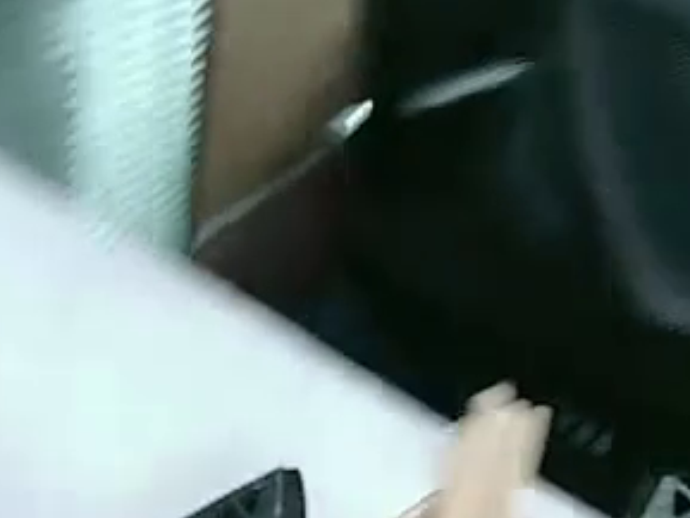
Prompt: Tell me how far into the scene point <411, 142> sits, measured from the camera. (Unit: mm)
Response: That's 849 mm.

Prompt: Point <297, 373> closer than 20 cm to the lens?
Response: no

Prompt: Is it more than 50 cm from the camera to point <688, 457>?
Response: yes

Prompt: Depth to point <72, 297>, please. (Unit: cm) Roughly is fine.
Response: Looks like 52 cm.

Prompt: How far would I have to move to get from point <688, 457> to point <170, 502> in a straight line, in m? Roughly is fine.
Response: It comes to 0.48 m.

